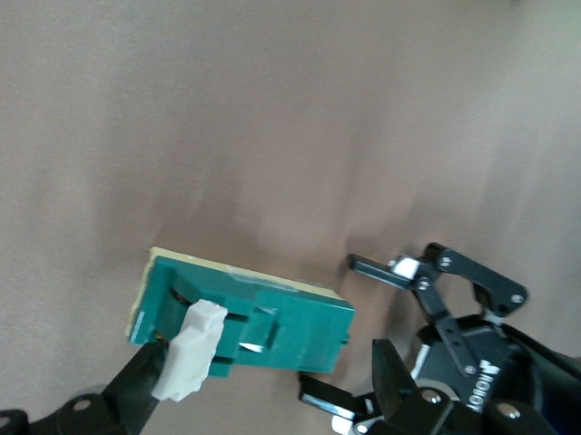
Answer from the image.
Which way should the end effector shift to line up with the white lever at (191, 353), left or right? -> left
